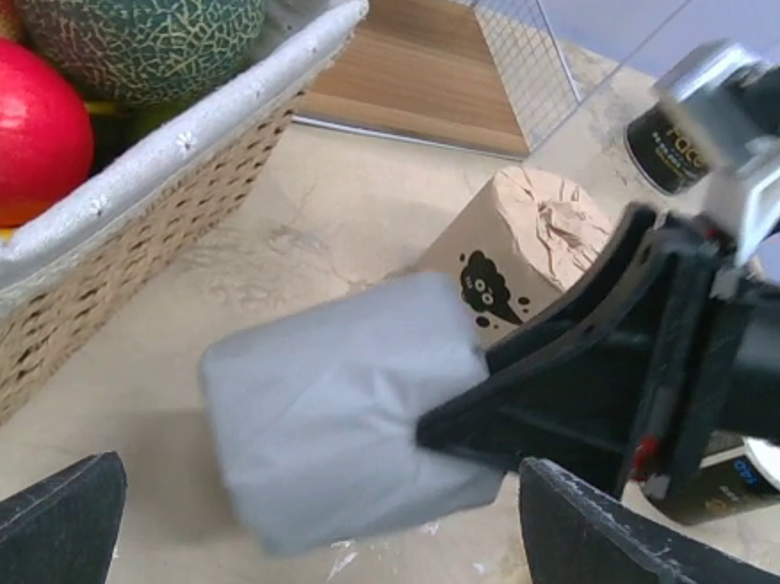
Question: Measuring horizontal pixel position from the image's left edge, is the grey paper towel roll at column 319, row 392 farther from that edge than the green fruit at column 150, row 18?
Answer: Yes.

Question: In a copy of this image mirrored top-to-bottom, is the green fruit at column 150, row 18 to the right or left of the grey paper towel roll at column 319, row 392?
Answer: Left.

